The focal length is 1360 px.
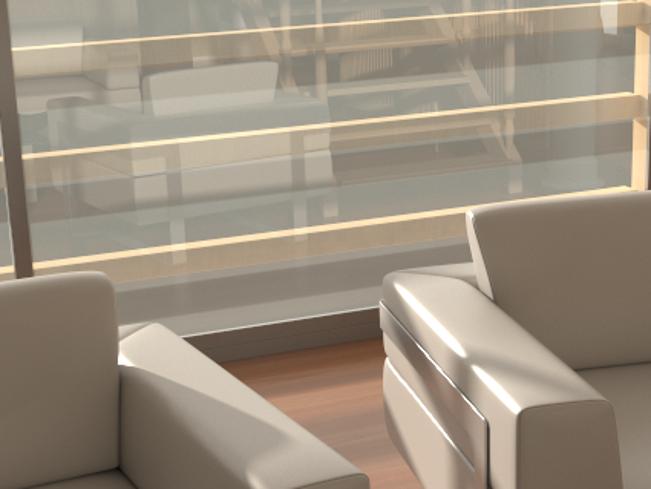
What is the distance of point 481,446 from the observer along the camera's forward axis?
2.37m

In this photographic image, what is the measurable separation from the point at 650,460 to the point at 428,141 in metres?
2.03

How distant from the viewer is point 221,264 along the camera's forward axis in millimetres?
4124

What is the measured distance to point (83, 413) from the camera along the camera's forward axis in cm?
241

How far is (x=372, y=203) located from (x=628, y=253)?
1.49 metres

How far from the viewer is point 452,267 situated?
3015 mm

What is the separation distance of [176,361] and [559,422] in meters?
0.71

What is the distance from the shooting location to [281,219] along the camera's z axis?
4.17 meters

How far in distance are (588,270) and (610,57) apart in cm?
180

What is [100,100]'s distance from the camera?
3.87 meters

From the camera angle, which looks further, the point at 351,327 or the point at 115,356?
the point at 351,327

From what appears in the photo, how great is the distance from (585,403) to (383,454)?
131 cm

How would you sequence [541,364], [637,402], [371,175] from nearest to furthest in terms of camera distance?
[541,364] → [637,402] → [371,175]

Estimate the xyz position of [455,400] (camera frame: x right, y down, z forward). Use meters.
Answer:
(0.24, 0.29, 2.51)

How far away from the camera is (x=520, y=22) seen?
433 cm

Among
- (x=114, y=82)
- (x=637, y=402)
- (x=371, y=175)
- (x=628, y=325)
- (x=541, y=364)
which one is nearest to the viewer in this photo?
(x=541, y=364)

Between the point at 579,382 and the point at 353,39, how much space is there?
2.05 m

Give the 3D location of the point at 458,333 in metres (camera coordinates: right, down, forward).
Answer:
(0.25, 0.17, 2.57)

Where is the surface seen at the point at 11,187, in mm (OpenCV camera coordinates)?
(-888, -160, 3831)

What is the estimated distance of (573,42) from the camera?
4.42 metres

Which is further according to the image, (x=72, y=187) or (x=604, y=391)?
(x=72, y=187)

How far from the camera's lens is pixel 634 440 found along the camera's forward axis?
8.19 ft
